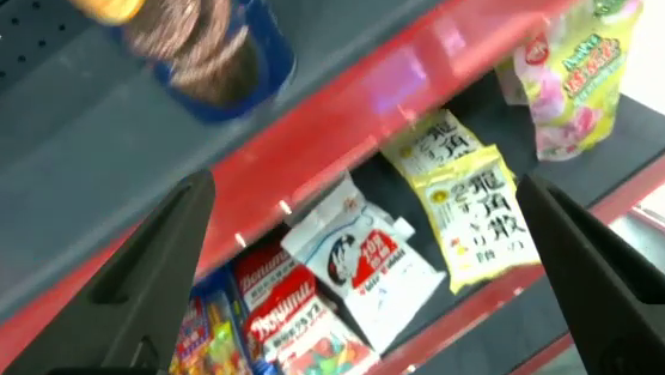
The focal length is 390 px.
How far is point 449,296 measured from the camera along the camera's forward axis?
518 mm

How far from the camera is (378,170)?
26.42 inches

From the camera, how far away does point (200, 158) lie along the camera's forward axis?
0.641 ft

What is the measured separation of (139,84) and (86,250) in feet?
0.431

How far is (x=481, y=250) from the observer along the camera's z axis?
513mm

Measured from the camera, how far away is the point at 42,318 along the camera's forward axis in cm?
19.8

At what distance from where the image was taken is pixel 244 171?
19.5 cm

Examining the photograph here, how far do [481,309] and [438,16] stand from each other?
17.08 inches

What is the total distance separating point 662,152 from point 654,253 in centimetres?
45.9

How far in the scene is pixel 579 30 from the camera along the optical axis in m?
0.462

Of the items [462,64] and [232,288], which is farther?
[232,288]

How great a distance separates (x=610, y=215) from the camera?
1.731 feet

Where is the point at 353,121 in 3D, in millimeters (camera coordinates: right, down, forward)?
(11, -33, 201)

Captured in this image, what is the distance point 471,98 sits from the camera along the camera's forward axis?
0.673 m

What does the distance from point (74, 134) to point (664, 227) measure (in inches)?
40.54

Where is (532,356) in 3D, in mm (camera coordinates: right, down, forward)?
(406, 343, 782)

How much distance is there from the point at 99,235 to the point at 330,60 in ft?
0.466

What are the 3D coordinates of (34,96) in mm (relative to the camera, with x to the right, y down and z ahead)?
(-269, -82, 364)

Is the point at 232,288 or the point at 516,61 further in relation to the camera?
the point at 232,288

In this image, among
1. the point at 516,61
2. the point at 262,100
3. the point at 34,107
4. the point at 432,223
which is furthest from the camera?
the point at 432,223

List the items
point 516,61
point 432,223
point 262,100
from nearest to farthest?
point 262,100 < point 516,61 < point 432,223

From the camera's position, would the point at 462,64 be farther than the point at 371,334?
No

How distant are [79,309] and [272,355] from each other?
1.775 feet
